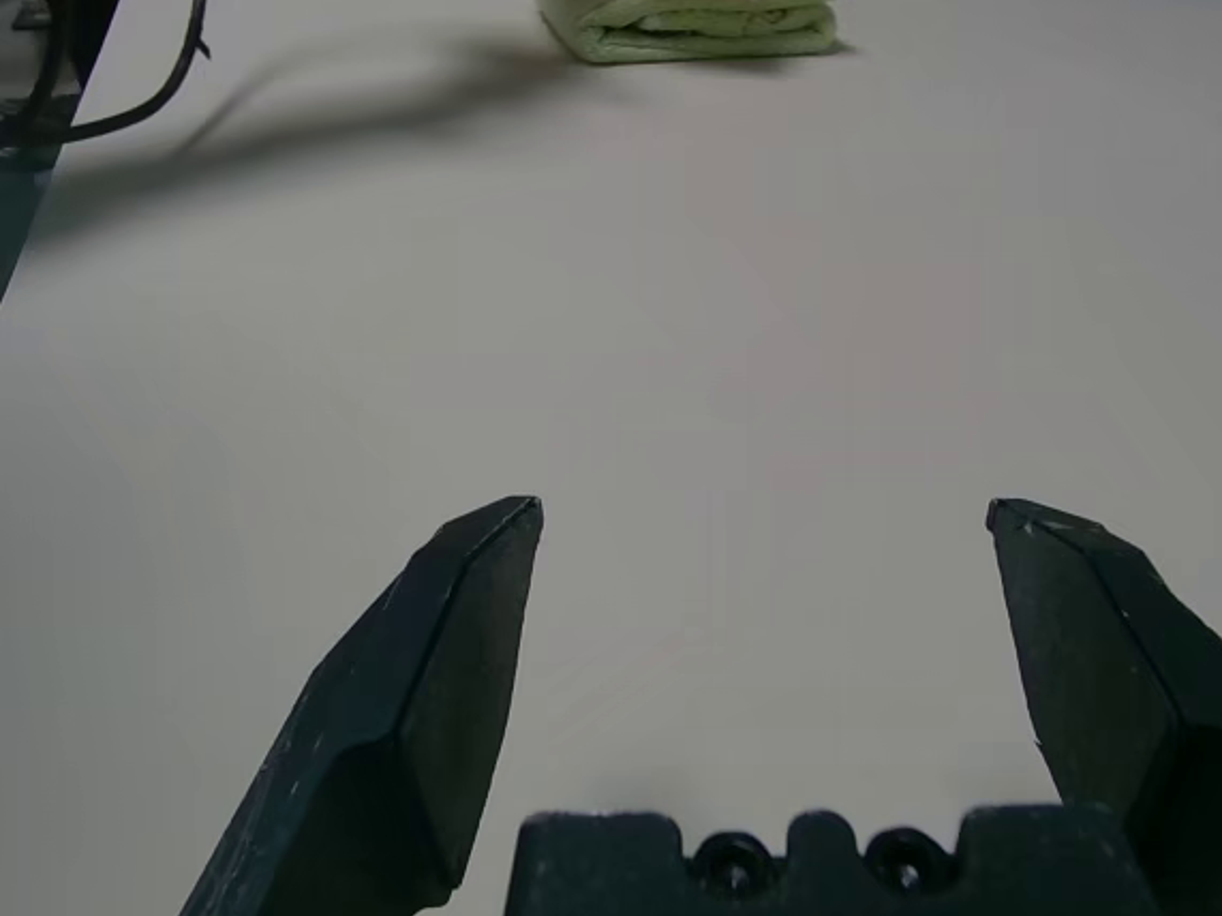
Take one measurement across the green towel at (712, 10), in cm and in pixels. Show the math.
Actual span ~ 18.0 cm
Edge pixels: (539, 9), (831, 11)
Apparent span = sqrt((831 - 539)**2 + (11 - 9)**2) = 292 px
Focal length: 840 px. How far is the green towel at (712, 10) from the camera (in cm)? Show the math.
Distance = focal length * actual span / apparent span = 840 * 18.0 / 292 = 51.8 cm
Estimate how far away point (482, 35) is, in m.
0.500
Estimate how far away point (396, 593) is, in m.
0.093
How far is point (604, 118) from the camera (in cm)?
41.6
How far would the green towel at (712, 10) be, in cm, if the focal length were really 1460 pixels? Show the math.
Distance = focal length * actual span / apparent span = 1460 * 18.0 / 292 = 90.0 cm
